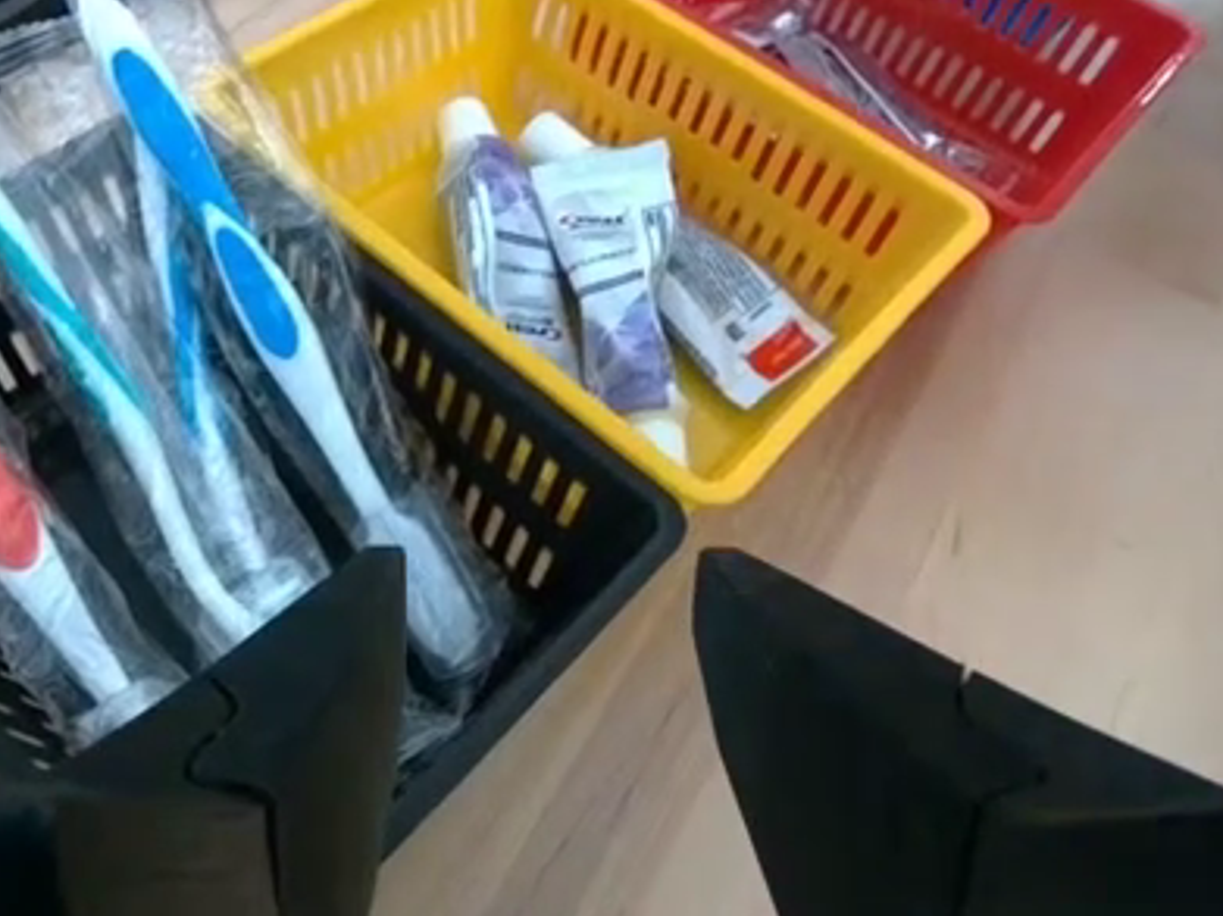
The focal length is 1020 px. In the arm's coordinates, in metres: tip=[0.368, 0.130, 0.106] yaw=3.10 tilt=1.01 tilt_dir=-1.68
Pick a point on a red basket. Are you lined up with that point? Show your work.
Red basket: at (1083, 39)
Going straight down, the gripper lands at: (467, 866)
Error right in the picture ≈ 0.177 m
Error up in the picture ≈ 0.217 m
Picture right, in the arm's axes = (cos(yaw), sin(yaw)) = (cos(3.10), sin(3.10)) = (-0.999, 0.042)
Picture up, in the arm's axes = (-sin(yaw), cos(yaw)) = (-0.042, -0.999)
Move = error right × picture right + error up × picture up = 0.177 × (-0.999, 0.042) + 0.217 × (-0.042, -0.999) = (-0.186, -0.209) m
Goal = tip + move = (0.368, 0.130) + (-0.186, -0.209) = (0.182, -0.079) m
Length of the move = √((-0.186)² + (-0.209)²) = 0.280 m
Lined up (within 0.02 m)? 0.280 ≥ 0.02, so no
